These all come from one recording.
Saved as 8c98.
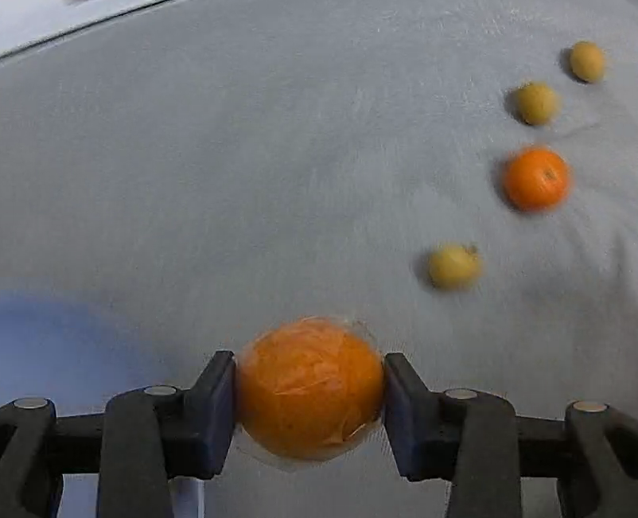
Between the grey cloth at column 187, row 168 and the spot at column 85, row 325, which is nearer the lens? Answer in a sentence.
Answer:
The spot at column 85, row 325 is the nearer one.
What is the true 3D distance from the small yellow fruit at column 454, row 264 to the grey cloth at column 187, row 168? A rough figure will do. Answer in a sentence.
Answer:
The distance is about 0.15 meters.
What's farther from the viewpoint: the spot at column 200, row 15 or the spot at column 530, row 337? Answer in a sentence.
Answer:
The more distant is the spot at column 200, row 15.
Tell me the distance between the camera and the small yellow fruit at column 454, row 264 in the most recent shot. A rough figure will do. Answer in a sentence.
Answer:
It's 0.29 meters away.
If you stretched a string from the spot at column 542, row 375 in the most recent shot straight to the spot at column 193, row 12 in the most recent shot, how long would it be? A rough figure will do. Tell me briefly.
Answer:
Somewhere around 0.31 meters.
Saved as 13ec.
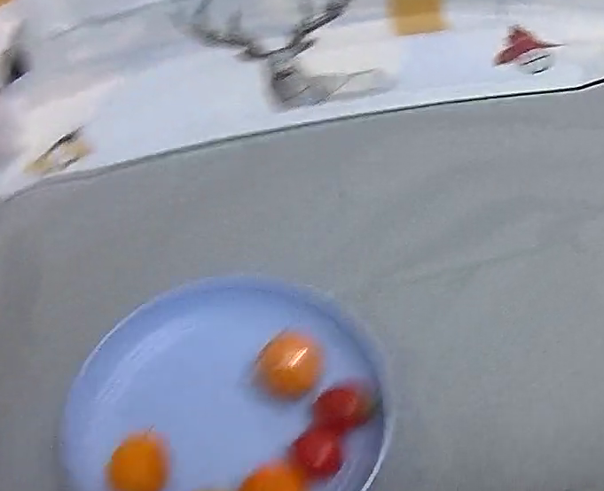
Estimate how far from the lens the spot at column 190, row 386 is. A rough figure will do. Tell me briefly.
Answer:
0.39 meters.
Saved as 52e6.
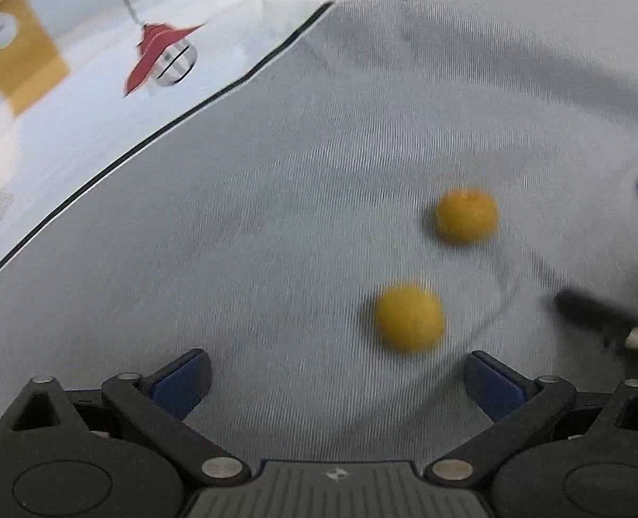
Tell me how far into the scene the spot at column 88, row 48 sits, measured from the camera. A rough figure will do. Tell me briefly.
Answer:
Depth: 0.23 meters.
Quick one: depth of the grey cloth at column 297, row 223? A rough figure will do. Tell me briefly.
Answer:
Estimated at 0.16 meters.
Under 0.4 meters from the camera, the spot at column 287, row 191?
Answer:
yes
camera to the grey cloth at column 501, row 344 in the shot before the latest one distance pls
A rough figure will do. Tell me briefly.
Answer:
Roughly 0.40 meters.
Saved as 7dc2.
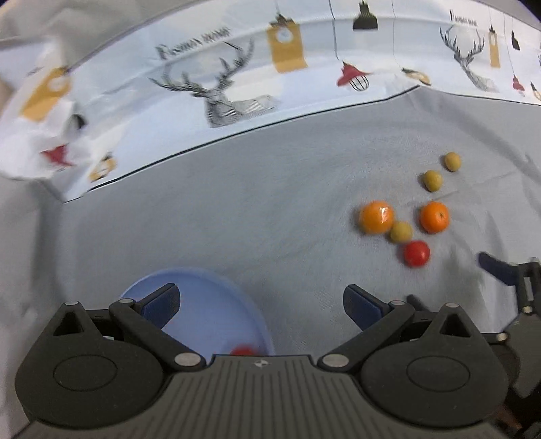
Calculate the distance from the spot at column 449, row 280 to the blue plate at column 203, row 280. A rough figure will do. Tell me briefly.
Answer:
Just about 0.26 meters.
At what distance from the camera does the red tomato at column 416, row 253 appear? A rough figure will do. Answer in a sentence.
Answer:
The red tomato at column 416, row 253 sits about 0.22 meters away.
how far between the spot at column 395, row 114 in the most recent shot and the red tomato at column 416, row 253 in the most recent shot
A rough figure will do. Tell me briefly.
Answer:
approx 0.23 meters
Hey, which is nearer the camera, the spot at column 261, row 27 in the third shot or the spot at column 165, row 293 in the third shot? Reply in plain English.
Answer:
Should be the spot at column 165, row 293 in the third shot.
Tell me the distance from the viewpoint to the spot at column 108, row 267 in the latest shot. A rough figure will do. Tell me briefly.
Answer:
0.28 meters or so.
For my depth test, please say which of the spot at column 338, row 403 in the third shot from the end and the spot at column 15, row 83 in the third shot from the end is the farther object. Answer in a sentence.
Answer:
It's the spot at column 15, row 83 in the third shot from the end.
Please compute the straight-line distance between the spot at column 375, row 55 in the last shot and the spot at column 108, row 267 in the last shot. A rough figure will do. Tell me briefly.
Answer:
About 0.57 meters apart.
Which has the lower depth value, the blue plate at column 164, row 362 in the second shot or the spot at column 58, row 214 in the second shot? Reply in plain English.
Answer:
Looks like the blue plate at column 164, row 362 in the second shot.
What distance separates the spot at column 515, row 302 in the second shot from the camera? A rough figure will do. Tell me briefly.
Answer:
0.42 meters or so.
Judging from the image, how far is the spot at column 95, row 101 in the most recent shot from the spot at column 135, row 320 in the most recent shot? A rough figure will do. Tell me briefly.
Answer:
Approximately 0.46 meters.
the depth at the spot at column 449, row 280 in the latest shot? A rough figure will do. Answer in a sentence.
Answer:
I'd estimate 0.21 meters.
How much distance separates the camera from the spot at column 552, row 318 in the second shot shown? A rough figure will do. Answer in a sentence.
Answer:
Its depth is about 0.41 meters.
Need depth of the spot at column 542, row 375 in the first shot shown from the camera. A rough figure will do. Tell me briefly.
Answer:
Looks like 0.28 meters.
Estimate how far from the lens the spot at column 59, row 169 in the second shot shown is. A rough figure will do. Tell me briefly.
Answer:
Somewhere near 0.56 meters.
